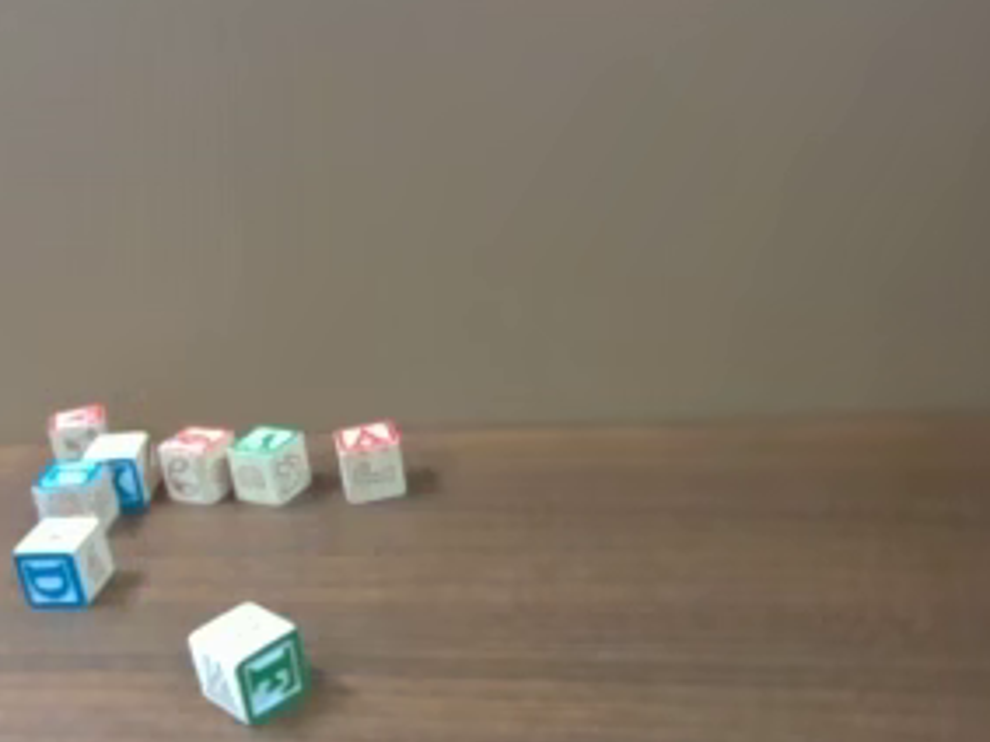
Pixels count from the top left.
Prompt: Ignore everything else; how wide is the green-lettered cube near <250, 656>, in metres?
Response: Approx. 0.042 m

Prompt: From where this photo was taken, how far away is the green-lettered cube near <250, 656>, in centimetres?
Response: Approx. 41.1 cm

